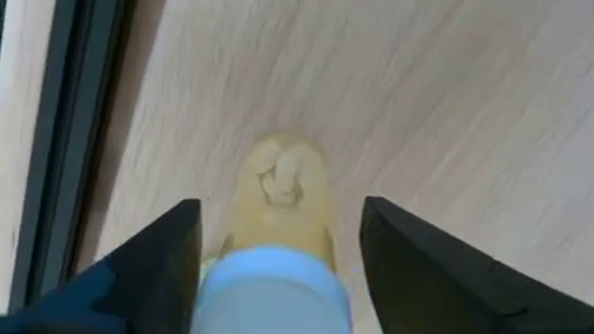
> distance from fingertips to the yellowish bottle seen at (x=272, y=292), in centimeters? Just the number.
3.3
